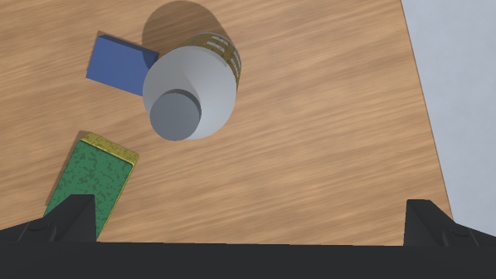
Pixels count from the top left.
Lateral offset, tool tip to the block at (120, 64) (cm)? 13.2cm left
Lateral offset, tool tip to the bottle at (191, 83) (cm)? 4.2cm left
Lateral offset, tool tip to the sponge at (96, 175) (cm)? 15.9cm left
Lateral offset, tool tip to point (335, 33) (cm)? 8.3cm right
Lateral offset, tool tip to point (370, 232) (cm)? 12.7cm right
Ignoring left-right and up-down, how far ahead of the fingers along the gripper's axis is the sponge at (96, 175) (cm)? 33.1cm
